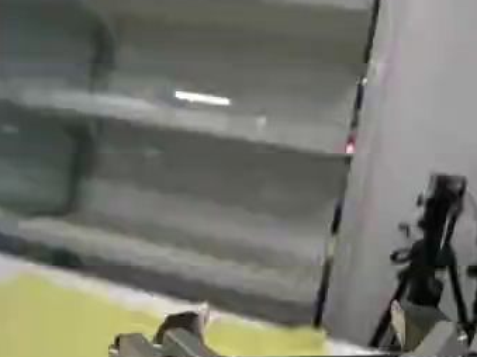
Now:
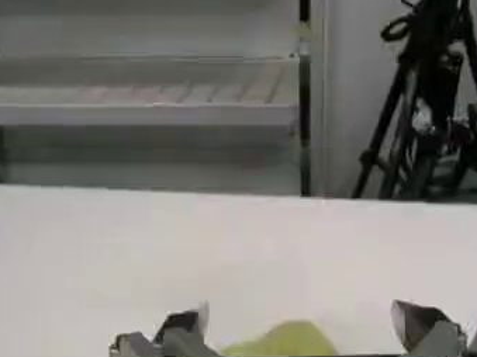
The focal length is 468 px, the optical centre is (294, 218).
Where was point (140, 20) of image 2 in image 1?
[213, 208]
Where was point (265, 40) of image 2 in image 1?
[302, 242]
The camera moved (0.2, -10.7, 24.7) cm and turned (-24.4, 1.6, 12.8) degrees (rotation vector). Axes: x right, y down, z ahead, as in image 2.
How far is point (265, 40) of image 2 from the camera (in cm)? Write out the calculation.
Same point in image 1: (302, 242)
Lens distortion: small
Without the rotation = (302, 242) rotated by (24.4, -1.6, -12.8) degrees = (271, 35)
Parallax in x = 271 − 265 = 6 px, too small to triangulate
Depth by eye ≈ 112.0 cm
